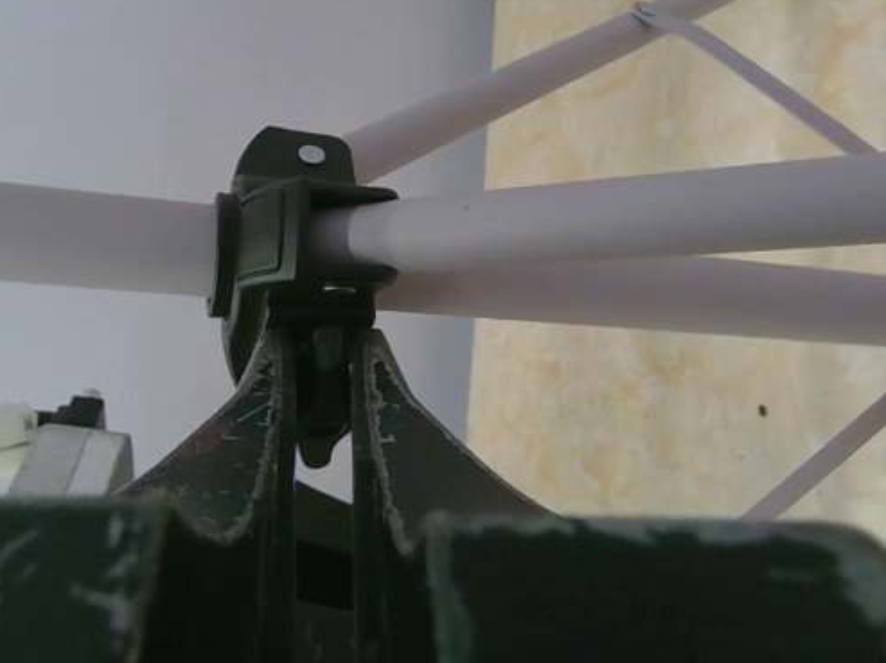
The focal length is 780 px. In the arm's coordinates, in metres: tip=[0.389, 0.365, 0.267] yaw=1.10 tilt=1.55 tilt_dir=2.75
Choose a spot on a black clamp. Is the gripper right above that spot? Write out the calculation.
Black clamp: pixel (299, 293)
Spot straight below the gripper: (333, 344)
Error right in the picture ≈ 0.012 m (measured in the arm's xy plane; from this camera angle, the point appears left of the landing spot)
Error up in the picture ≈ 0.004 m
Picture right, in the arm's axes = (cos(yaw), sin(yaw)) = (cos(1.10), sin(1.10)) = (0.454, 0.891)
Picture up, in the arm's axes = (-sin(yaw), cos(yaw)) = (-0.891, 0.454)
Move = error right × picture right + error up × picture up = 0.012 × (0.454, 0.891) + 0.004 × (-0.891, 0.454) = (0.002, 0.013) m
New position = tip + move = (0.389, 0.365) + (0.002, 0.013) = (0.391, 0.378) m
Distance to move = √(0.002² + 0.013²) = 0.013 m
Lined up (within 0.02 m)? 0.013 < 0.02, so yes
